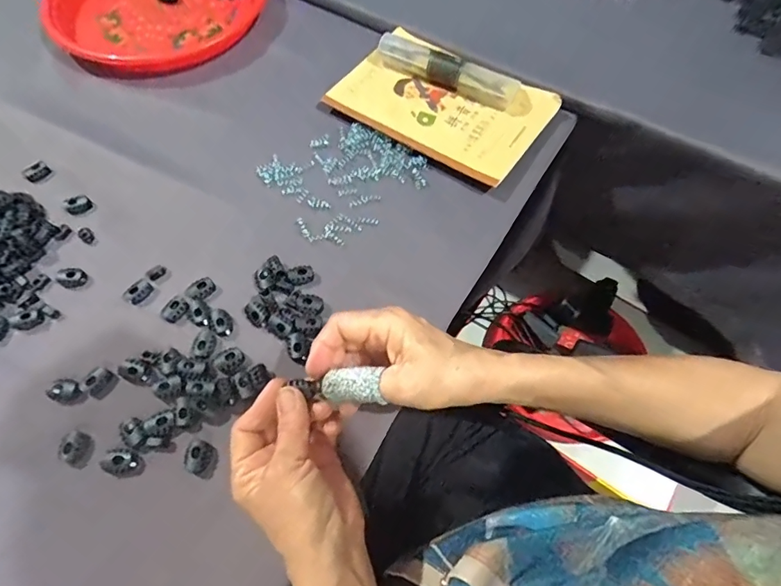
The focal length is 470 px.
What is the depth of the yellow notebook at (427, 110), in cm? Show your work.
Endpoints: (362, 60), (531, 144)
True size ≈ 19.7 cm
Apparent size = √((531 − 362)² + (144 − 60)²) = 189 px
Depth = focal length × true size ÷ apparent size = 470 × 19.7 ÷ 189 = 49.0 cm
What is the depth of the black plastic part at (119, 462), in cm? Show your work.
Endpoints: (99, 463), (144, 463)
True size ≈ 3.2 cm
Apparent size = 144 − 99 = 45 px
Depth = focal length × true size ÷ apparent size = 470 × 3.2 ÷ 45 = 33.4 cm
